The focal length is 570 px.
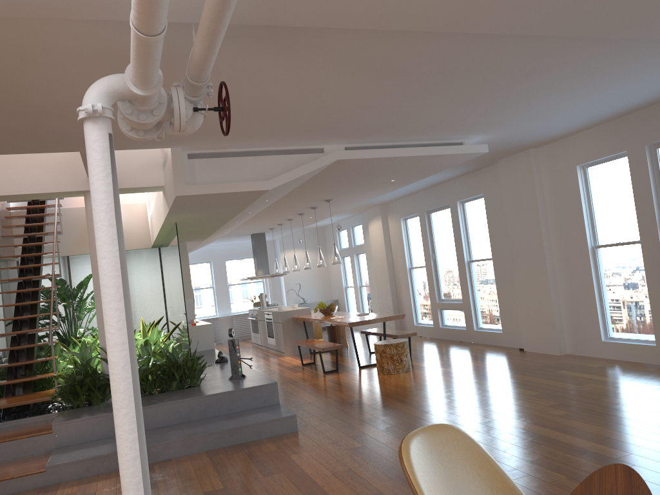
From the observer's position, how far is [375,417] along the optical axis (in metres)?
5.40

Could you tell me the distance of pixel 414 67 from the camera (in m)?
3.88

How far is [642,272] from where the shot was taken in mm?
6286

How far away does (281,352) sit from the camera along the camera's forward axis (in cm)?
1081

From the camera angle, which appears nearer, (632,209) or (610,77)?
(610,77)

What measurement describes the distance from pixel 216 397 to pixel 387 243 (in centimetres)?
686

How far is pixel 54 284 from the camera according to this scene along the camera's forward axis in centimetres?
688

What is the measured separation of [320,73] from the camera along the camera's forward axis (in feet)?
12.3

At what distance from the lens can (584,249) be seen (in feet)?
22.7

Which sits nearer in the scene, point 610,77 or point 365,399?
point 610,77

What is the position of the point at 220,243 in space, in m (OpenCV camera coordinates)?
(-2.78, -0.09, 14.55)

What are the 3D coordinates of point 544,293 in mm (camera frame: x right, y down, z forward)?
(2811, 605, 7498)

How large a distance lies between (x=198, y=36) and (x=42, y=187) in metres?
4.24

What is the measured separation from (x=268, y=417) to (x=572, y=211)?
4.46m

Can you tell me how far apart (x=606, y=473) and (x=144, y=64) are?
2291 millimetres

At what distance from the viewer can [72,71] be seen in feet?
10.6

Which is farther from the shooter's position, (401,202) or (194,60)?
(401,202)

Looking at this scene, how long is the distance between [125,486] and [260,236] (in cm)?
1075

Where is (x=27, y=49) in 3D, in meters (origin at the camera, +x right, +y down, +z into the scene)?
(-1.54, -1.00, 2.90)

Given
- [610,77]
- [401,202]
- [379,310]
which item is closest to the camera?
[610,77]

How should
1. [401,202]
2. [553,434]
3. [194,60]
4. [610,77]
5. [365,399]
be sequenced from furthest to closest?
[401,202], [365,399], [610,77], [553,434], [194,60]

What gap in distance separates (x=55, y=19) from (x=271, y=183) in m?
2.97

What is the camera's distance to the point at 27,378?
610 centimetres
